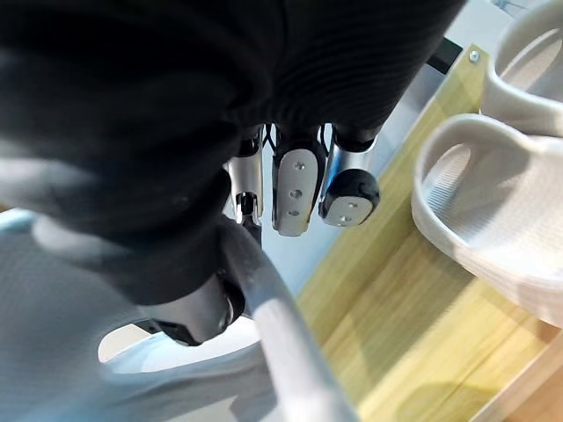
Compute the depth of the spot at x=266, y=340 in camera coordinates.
Approx. 64 mm
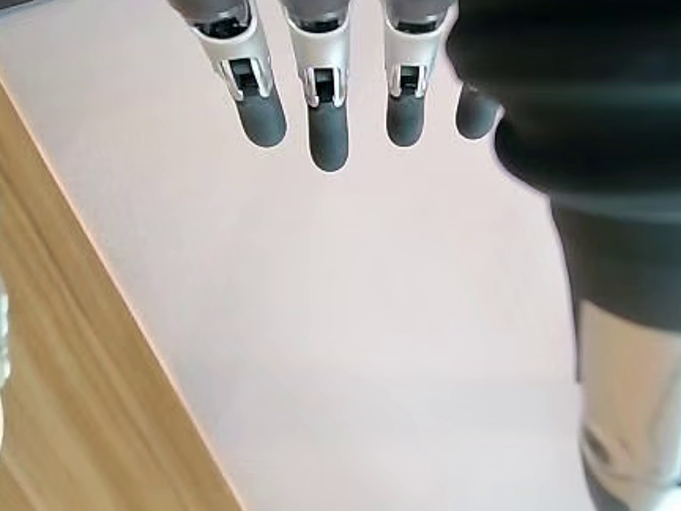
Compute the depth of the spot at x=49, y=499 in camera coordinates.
Approx. 153 mm
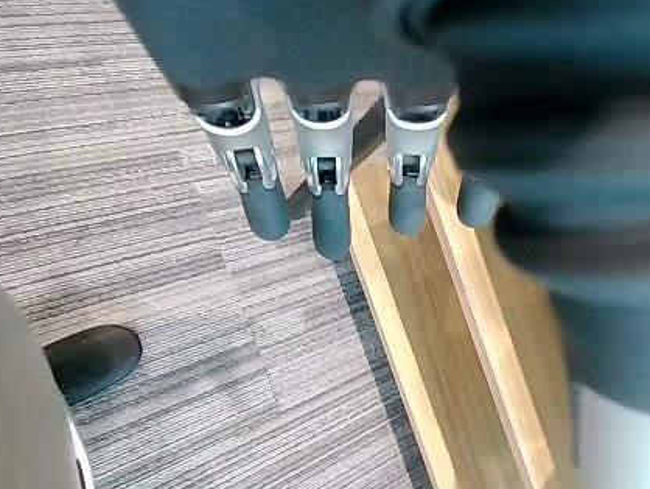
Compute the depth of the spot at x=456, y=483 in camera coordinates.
Approx. 531 mm
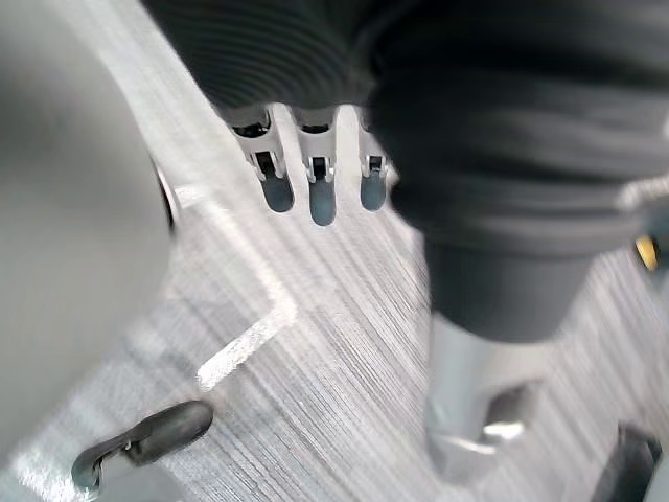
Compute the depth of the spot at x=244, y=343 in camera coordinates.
Approx. 547 mm
